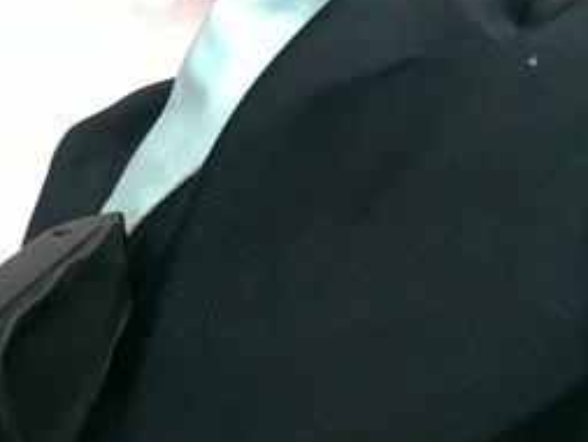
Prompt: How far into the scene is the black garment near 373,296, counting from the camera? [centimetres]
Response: around 8.7 cm

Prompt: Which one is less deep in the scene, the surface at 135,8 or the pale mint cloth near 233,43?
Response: the pale mint cloth near 233,43

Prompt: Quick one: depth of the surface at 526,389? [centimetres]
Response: around 7.8 cm

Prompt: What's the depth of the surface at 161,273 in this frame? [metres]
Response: around 0.091 m

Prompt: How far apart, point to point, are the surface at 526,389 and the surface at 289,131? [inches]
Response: around 2.4 in

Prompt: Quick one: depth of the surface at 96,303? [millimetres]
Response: around 84 mm

